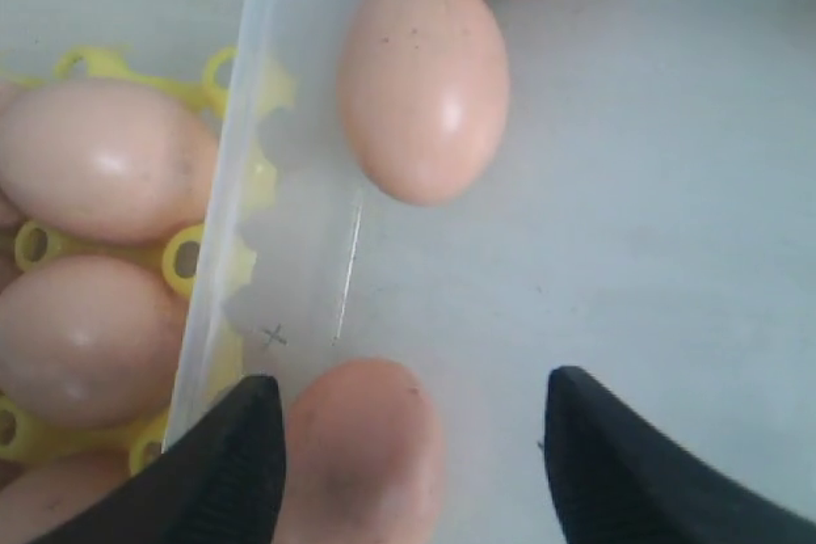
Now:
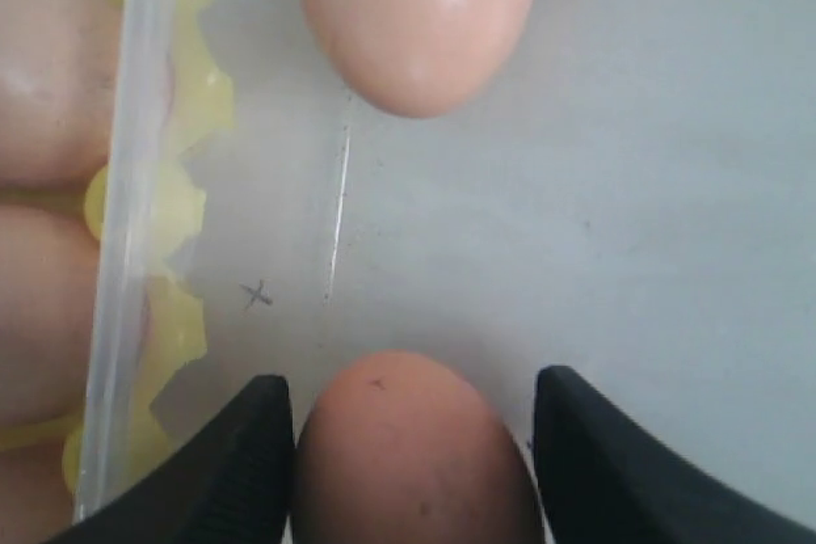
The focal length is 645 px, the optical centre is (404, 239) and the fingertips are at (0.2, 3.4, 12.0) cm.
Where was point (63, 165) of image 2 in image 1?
[150, 229]
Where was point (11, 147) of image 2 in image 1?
[115, 213]
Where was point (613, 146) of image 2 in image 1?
[563, 236]
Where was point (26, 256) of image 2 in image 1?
[124, 296]
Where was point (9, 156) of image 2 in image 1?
[114, 220]
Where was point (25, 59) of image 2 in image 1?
[134, 150]
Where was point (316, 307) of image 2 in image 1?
[326, 347]
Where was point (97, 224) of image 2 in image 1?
[172, 273]
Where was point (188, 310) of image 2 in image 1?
[232, 343]
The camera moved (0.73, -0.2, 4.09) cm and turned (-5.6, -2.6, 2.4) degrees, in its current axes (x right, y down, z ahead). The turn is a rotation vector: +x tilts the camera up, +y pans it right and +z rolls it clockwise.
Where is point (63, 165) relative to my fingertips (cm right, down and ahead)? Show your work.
Match in image 1: (150, 229)
Lens distortion: small
Corrected for the turn = (150, 229) rotated by (5.6, 2.6, -2.4) degrees = (180, 176)
Shift in x = 180 - 63 = 117 px
Pixels from centre = 180 - 404 = -224 px
Depth = (focal length · move right - pixels from centre · move ahead) / shift = (645 · 0.73 - (-224) · 4.09) / 117 = (470.85 - (-916.16)) / 117 = 1387.01 / 117 = 11.9 cm
Right of the camera = (x - centre x) · depth / focal length = (63 - 404) · 11.9 / 645 = -6.3 cm
Down from the camera = (y - centre y) · depth / focal length = (165 - 239) · 11.9 / 645 = -1.4 cm
Offset = (right, down, depth) - fingertips = (-6.3, -1.4, 11.9) - (0.2, 3.4, 12.0) = (-6.5, -4.8, -0.1) cm
Between the fingers? no
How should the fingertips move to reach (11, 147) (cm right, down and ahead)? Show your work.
Match in image 1: (115, 213)
Lens distortion: small
Corrected for the turn = (115, 213) rotated by (5.6, 2.6, -2.4) degrees = (145, 162)
Shift in x = 145 - 11 = 134 px
Pixels from centre = 145 - 404 = -259 px
Depth = (focal length · move right - pixels from centre · move ahead) / shift = (645 · 0.73 - (-259) · 4.09) / 134 = (470.85 - (-1059.31)) / 134 = 1530.16 / 134 = 11.4 cm
Right of the camera = (x - centre x) · depth / focal length = (11 - 404) · 11.4 / 645 = -6.9 cm
Down from the camera = (y - centre y) · depth / focal length = (147 - 239) · 11.4 / 645 = -1.6 cm
Offset = (right, down, depth) - fingertips = (-6.9, -1.6, 11.4) - (0.2, 3.4, 12.0) = (-7.1, -5.0, -0.6) cm
Between the fingers? no
